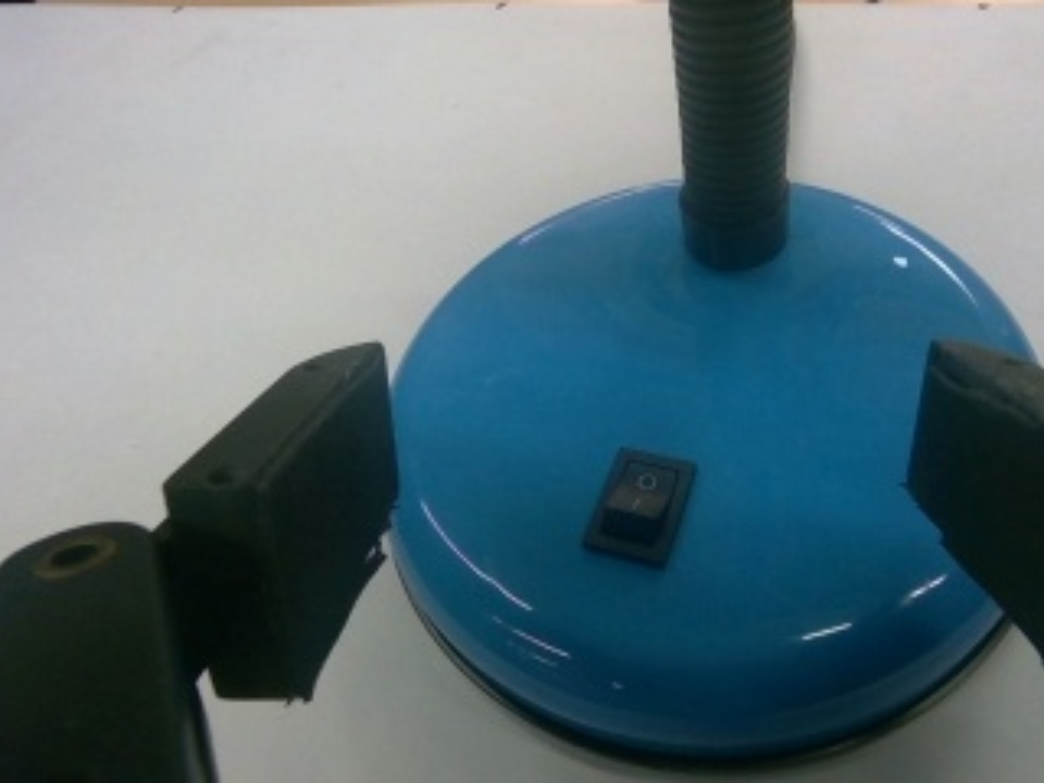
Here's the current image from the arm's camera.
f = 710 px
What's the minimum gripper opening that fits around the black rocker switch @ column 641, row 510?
1.4 centimetres

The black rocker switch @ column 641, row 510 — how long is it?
2.0 centimetres

